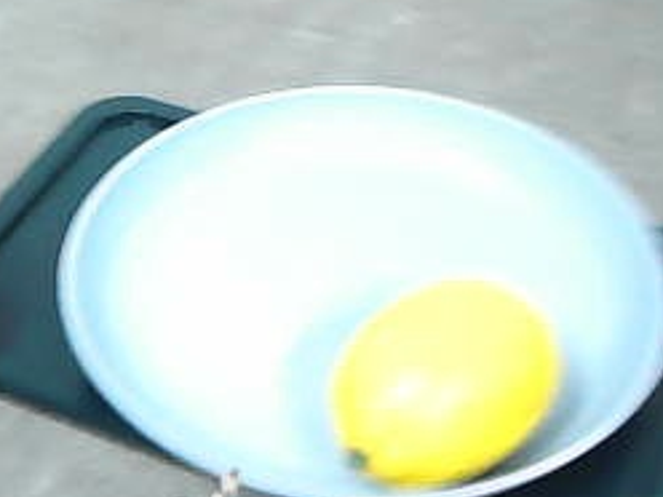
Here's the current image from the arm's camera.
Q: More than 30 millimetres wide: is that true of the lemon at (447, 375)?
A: Yes.
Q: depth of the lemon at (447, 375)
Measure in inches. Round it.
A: 13 inches.
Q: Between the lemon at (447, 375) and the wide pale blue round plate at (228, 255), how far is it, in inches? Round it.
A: 5 inches.
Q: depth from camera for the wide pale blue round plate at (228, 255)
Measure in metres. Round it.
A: 0.43 metres.
